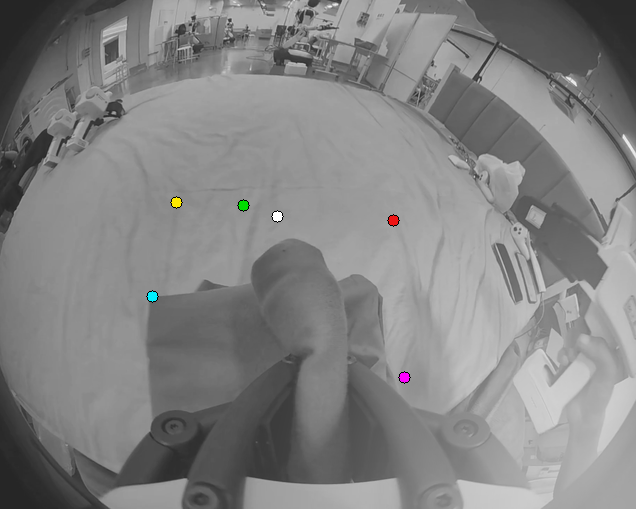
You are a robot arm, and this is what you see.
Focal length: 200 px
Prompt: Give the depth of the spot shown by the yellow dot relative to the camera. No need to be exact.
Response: 199 millimeters

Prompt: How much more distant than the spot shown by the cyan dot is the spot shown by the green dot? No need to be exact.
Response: 74 millimeters

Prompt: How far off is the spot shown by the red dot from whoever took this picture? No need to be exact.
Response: 272 millimeters

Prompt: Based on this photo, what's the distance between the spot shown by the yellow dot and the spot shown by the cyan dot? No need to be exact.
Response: 117 millimeters

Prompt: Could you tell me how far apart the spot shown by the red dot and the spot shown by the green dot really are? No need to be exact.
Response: 203 millimeters

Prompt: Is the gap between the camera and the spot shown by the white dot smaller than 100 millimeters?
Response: no

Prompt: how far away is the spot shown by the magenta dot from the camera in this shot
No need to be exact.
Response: 178 millimeters

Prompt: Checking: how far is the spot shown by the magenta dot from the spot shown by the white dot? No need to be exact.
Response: 234 millimeters

